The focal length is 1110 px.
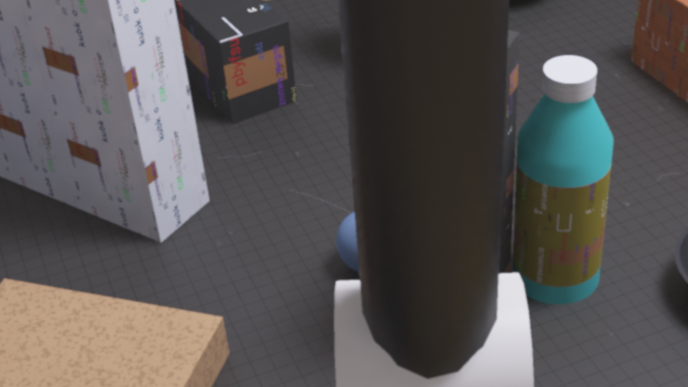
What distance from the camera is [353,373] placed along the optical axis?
42.5 cm

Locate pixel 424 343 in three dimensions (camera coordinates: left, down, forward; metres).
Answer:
(-0.030, 0.056, 0.410)

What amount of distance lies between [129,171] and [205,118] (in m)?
0.160

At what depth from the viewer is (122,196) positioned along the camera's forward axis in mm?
772

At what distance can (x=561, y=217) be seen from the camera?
0.660m

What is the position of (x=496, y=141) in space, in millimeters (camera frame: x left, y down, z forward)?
(-51, -17, 365)

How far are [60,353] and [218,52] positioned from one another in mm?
295

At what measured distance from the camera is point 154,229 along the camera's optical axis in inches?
30.40

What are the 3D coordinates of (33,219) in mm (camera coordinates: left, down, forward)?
(225, 19, 809)

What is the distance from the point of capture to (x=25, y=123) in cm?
79.0

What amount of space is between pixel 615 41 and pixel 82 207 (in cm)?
47.1

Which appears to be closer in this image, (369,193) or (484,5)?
(484,5)

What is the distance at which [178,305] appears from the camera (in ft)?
2.382

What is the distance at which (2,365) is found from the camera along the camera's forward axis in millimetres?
648

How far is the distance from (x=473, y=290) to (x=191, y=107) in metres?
0.403

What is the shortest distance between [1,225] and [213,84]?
201mm

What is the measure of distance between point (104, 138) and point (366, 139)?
421mm

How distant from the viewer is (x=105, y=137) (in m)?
0.744

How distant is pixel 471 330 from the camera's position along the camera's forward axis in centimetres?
41.3
